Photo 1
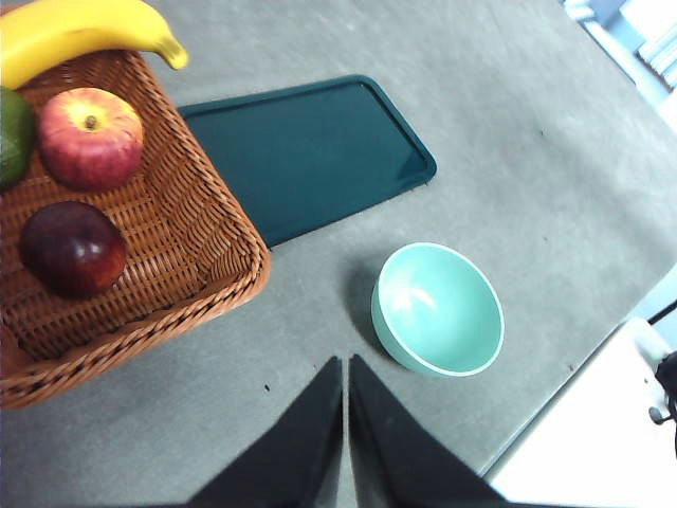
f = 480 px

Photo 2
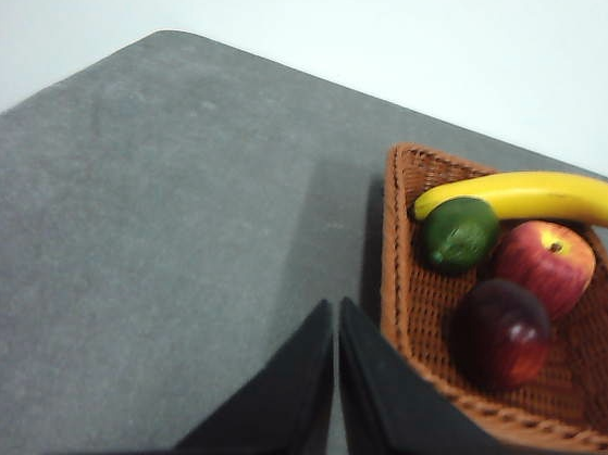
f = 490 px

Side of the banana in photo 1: left.
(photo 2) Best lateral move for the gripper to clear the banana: left.
